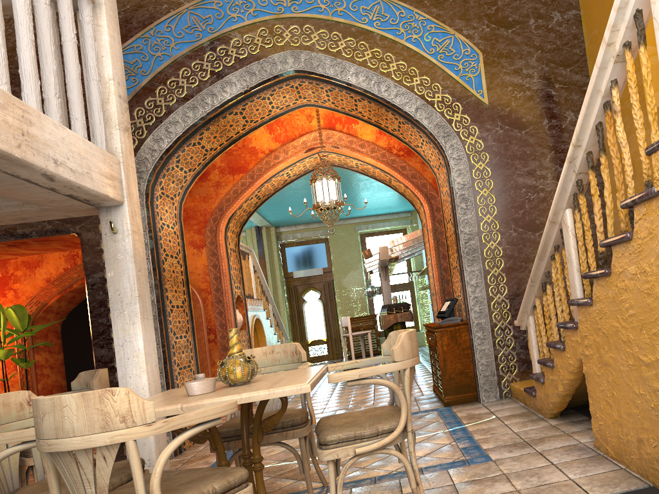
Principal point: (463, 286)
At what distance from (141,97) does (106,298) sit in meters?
2.39

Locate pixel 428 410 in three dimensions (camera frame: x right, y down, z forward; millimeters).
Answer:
(-382, 1556, 6850)

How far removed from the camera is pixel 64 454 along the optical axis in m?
2.14

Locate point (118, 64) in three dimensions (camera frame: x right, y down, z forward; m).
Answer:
(-2.90, -1.86, 4.58)

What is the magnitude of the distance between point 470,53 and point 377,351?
449 inches

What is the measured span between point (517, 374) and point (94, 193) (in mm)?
4894

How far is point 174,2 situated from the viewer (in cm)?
657

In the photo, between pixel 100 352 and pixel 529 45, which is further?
pixel 529 45

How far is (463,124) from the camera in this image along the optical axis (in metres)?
7.05

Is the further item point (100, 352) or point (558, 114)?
point (558, 114)

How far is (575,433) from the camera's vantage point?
4.81 metres

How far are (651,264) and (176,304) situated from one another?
19.8ft

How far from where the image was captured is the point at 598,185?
7.29 meters

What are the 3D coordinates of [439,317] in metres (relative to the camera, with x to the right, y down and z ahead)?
(-0.30, 0.43, 7.62)

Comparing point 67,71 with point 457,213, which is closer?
point 67,71

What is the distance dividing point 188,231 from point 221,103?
372cm

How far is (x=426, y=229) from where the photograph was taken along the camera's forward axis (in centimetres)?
1045

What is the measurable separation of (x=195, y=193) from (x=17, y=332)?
346 cm

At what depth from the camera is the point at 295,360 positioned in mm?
4354

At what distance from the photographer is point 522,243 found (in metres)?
7.09

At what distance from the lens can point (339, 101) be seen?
7.47m

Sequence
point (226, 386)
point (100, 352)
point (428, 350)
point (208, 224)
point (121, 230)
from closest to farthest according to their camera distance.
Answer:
point (226, 386) < point (121, 230) < point (100, 352) < point (208, 224) < point (428, 350)

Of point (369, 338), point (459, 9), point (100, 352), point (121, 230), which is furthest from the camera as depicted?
point (369, 338)
